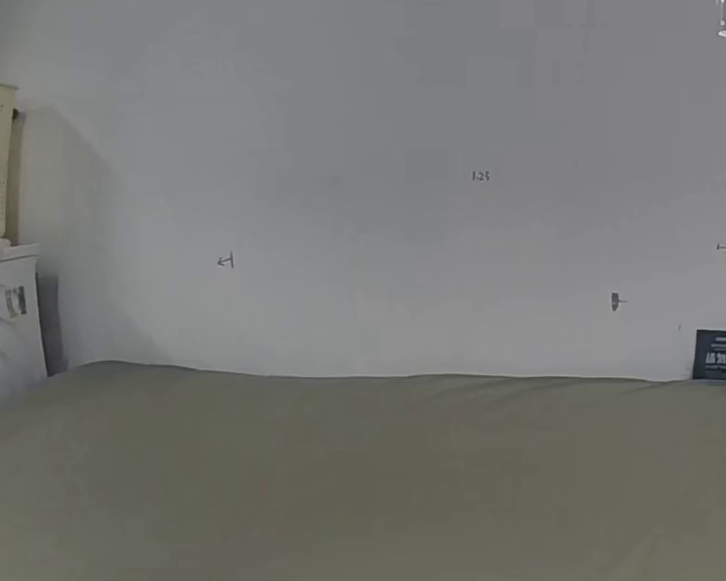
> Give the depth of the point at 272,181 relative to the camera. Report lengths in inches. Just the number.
53.0
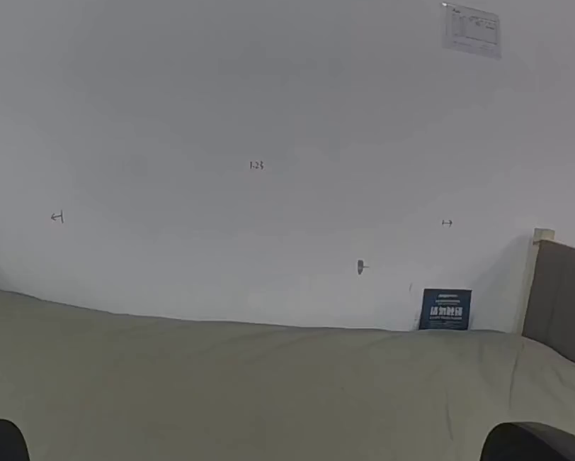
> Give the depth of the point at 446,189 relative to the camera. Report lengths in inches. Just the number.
47.5
